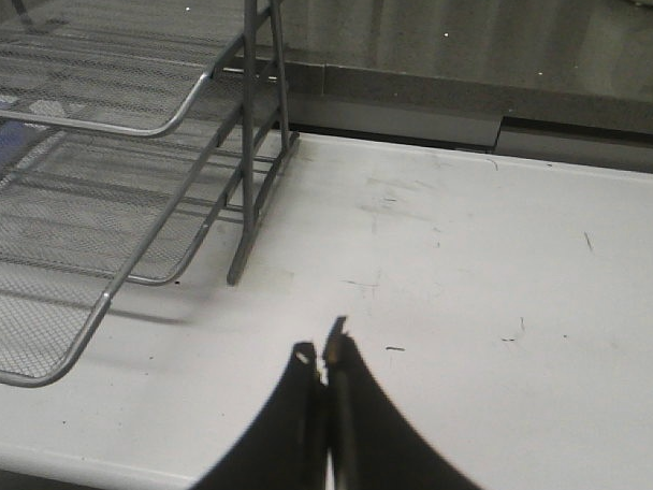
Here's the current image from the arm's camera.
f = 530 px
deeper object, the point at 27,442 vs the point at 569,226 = the point at 569,226
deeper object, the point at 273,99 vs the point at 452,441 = the point at 273,99
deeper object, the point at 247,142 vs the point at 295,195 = the point at 295,195
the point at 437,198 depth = 0.60 meters
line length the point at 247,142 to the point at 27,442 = 0.28 meters
